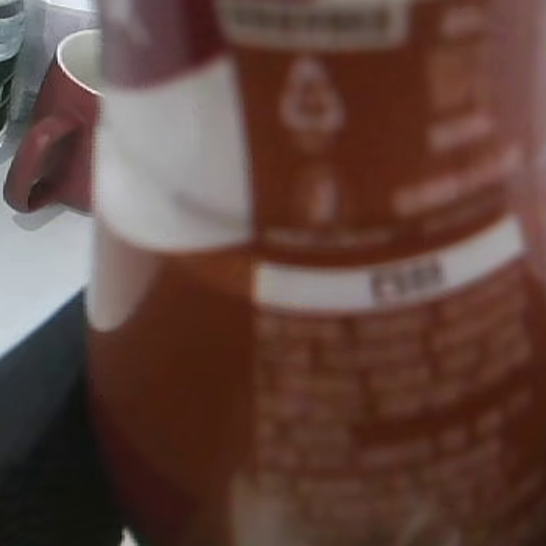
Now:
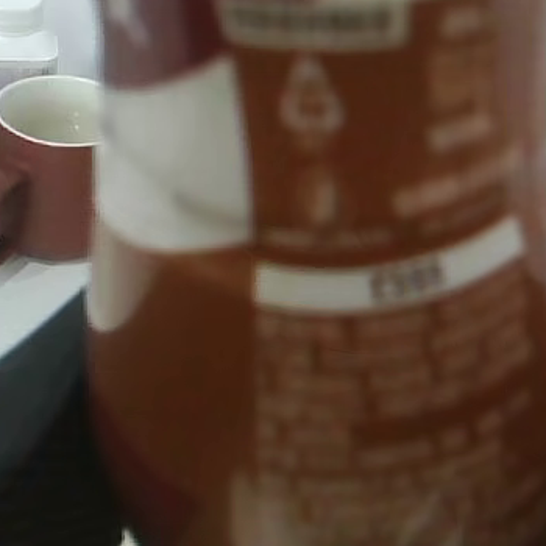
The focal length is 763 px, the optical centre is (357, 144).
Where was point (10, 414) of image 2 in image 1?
on the gripper
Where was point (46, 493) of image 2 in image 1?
on the gripper
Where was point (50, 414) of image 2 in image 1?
on the gripper
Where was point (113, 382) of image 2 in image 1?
on the gripper
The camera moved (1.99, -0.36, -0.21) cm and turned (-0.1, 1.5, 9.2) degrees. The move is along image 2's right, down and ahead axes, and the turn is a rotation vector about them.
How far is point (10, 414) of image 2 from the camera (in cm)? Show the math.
Same point in image 1: it moves with the camera, so can't triangulate
Estimated depth ≈ 7.5 cm
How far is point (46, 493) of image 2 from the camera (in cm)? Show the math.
Same point in image 1: it moves with the camera, so can't triangulate
Estimated depth ≈ 7.4 cm
